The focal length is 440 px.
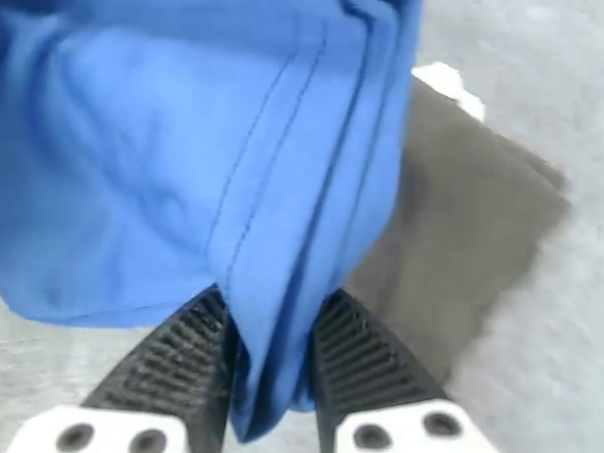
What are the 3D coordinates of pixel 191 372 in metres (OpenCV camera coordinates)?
(-0.022, 0.029, 0.091)

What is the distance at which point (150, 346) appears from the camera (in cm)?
9.6

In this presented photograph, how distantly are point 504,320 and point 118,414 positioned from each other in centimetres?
27.3

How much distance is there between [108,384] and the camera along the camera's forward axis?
8.5cm

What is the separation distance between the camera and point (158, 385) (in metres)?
0.087

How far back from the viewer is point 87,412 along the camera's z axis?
0.076 m

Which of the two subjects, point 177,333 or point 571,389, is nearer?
point 177,333

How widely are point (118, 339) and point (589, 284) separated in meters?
0.304

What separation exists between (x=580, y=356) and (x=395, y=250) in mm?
154

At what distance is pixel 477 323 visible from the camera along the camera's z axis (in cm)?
29.1

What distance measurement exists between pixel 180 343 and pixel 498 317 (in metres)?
0.251

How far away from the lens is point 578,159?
0.288 meters

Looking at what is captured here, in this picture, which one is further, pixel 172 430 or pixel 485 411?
pixel 485 411

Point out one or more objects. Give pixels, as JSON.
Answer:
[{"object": "dark folded shirt", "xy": [474, 216]}, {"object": "blue shirt", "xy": [190, 157]}]

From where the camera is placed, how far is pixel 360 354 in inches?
3.81

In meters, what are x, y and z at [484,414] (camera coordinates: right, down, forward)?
(0.121, 0.125, 0.298)

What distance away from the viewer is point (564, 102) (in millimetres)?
284

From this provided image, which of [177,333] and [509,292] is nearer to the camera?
[177,333]
